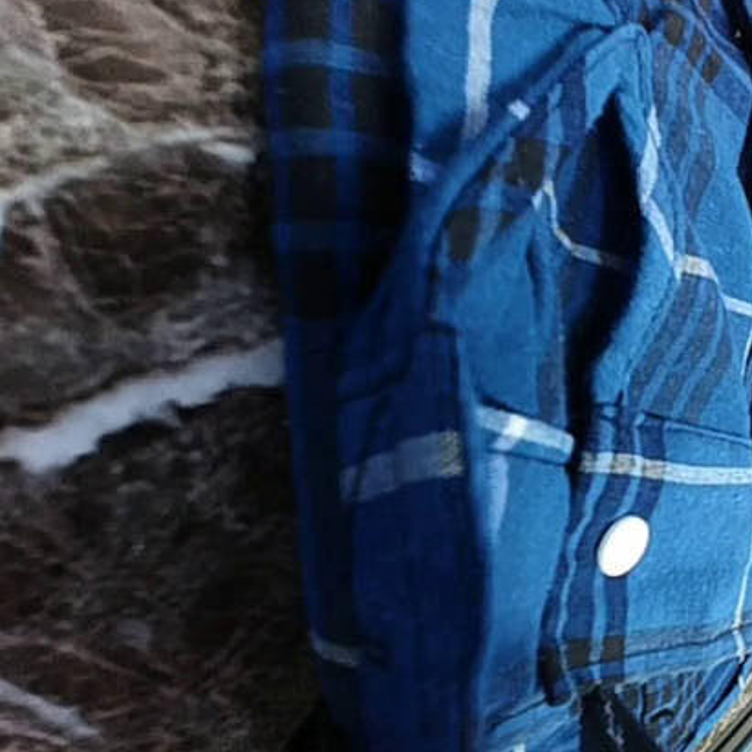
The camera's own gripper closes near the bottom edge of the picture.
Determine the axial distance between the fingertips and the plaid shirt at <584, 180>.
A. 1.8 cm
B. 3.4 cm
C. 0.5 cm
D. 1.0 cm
B.
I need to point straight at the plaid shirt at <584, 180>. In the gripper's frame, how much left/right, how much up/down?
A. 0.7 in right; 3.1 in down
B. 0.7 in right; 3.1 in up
B.
